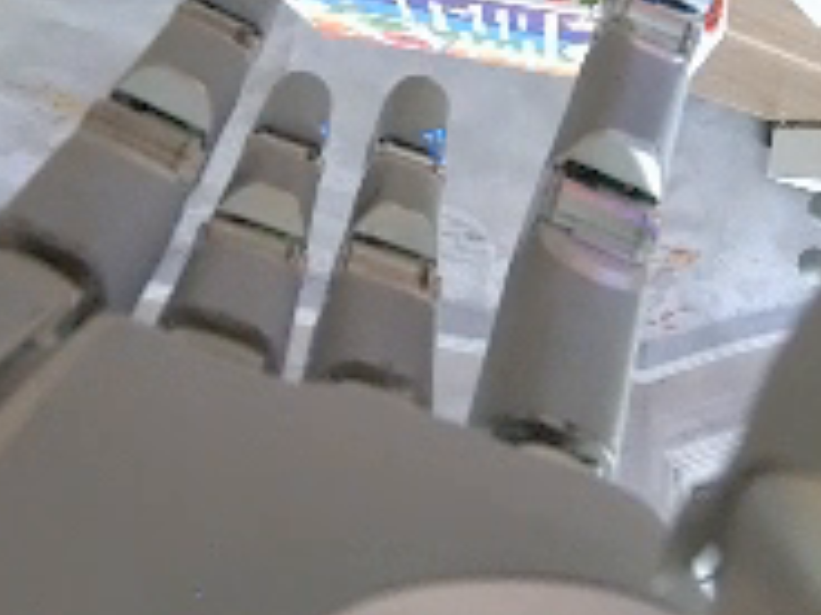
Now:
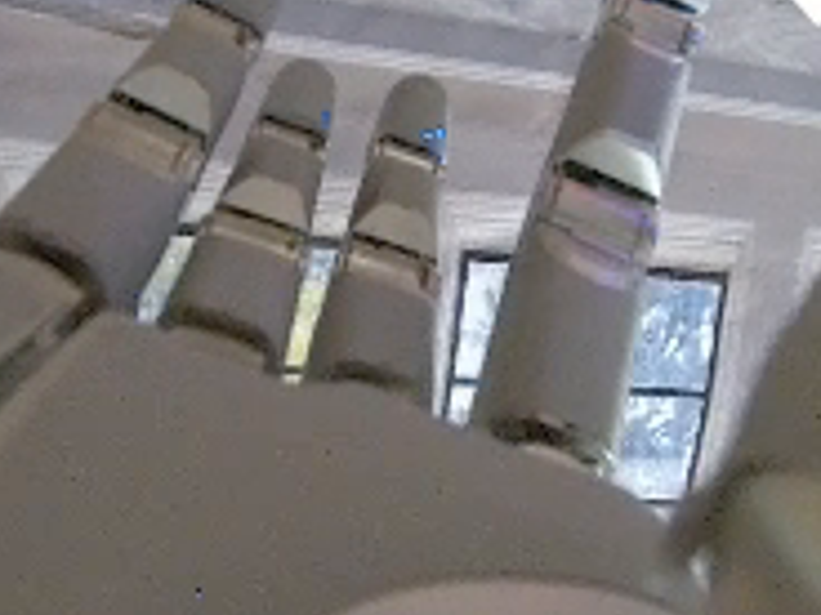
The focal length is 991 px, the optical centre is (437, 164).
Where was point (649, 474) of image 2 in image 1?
out of view
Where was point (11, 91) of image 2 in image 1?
out of view
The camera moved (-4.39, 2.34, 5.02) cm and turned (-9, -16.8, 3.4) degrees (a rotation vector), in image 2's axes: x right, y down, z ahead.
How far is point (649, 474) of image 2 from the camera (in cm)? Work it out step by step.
In image 1: out of view, so can't triangulate
Depth ≈ 60.9 cm
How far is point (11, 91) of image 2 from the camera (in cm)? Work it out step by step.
In image 1: out of view, so can't triangulate
Depth ≈ 49.4 cm
